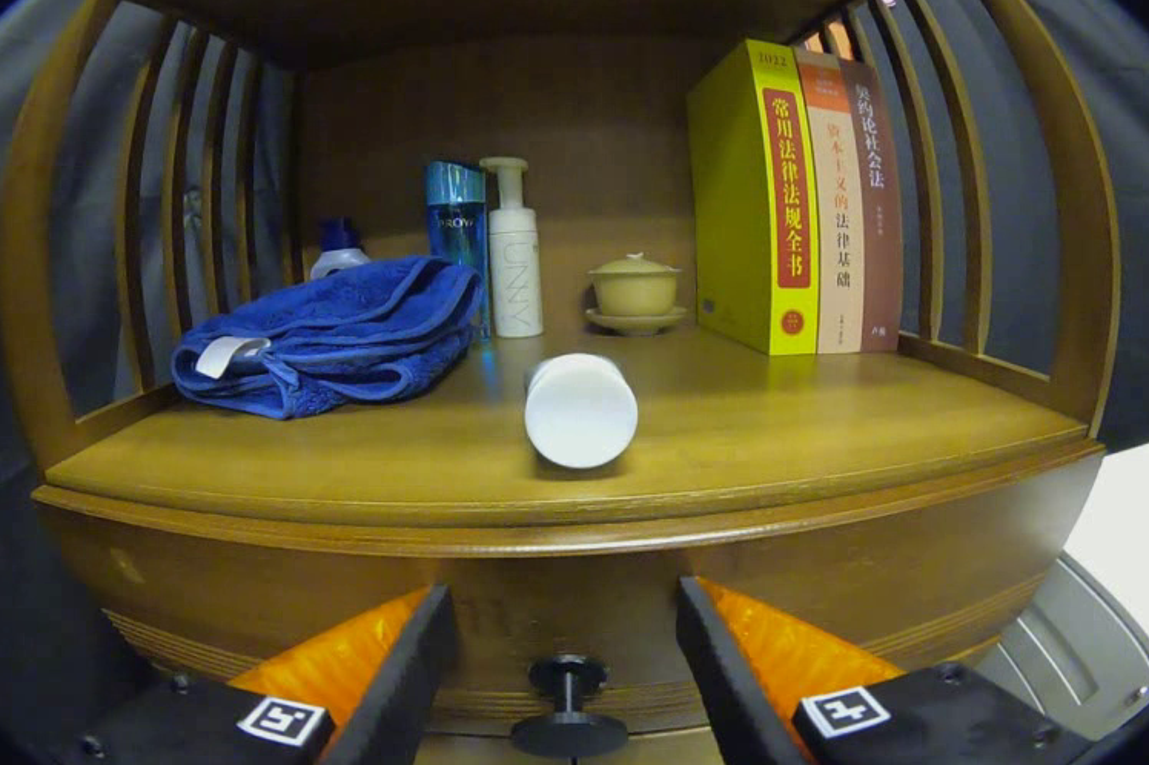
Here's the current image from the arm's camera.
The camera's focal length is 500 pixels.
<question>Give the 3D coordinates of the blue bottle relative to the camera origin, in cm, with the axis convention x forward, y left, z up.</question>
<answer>(39.3, 9.8, 20.9)</answer>
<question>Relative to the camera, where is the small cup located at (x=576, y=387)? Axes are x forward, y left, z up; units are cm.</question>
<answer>(16.4, -0.3, 0.3)</answer>
